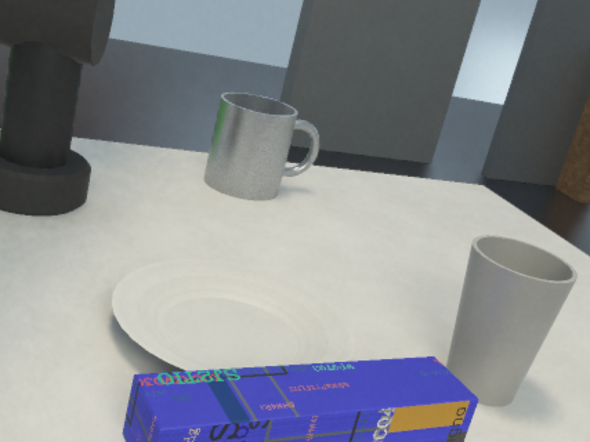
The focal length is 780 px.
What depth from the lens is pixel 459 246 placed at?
796 millimetres

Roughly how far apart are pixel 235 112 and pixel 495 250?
314 mm

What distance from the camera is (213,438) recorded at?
373 mm

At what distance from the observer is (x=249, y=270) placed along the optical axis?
0.586 m

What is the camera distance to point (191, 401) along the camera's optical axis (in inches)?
15.03

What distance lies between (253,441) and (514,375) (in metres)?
0.204

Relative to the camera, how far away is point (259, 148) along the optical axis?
75.7 centimetres

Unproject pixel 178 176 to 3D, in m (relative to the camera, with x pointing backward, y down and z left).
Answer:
(-0.794, -0.046, 0.118)

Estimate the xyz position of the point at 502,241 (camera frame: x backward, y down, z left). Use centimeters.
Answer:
(-53.6, 1.3, -14.1)

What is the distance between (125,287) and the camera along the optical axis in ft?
1.686

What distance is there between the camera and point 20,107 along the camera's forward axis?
0.605 meters

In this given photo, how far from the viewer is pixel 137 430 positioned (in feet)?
1.258

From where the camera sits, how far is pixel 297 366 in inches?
17.11

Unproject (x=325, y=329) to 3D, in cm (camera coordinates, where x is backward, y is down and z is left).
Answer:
(-53.6, 7.4, -2.1)

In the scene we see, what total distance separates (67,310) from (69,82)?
0.201 meters

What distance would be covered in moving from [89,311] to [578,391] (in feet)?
1.138
